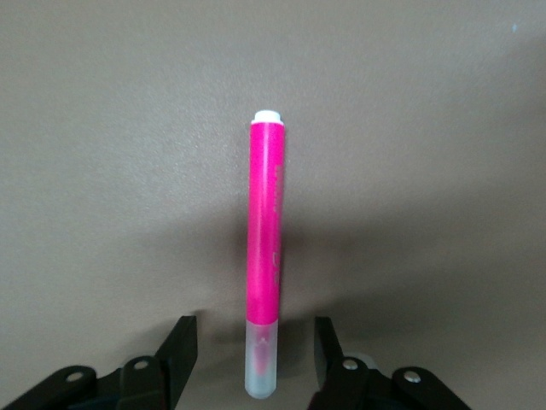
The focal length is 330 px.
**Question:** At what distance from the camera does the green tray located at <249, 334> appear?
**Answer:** not visible

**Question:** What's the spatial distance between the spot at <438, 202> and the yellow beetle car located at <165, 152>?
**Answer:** not in the image

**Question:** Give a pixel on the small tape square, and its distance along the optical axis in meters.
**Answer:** not in the image

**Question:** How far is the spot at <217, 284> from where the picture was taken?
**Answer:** roughly 0.158m

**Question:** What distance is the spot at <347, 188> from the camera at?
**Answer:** roughly 0.156m

